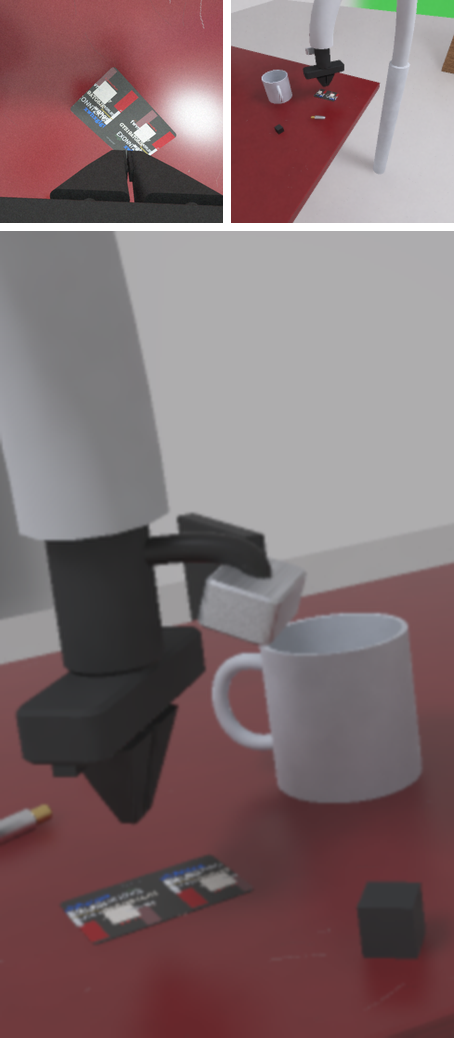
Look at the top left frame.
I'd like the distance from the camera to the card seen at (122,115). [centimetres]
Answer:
14.7
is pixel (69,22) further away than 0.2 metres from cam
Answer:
No.
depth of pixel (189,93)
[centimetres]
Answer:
14.0
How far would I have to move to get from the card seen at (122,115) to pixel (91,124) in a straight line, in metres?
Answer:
0.029
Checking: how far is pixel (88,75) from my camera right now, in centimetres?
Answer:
13.5
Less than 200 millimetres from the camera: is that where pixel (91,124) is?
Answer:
Yes.
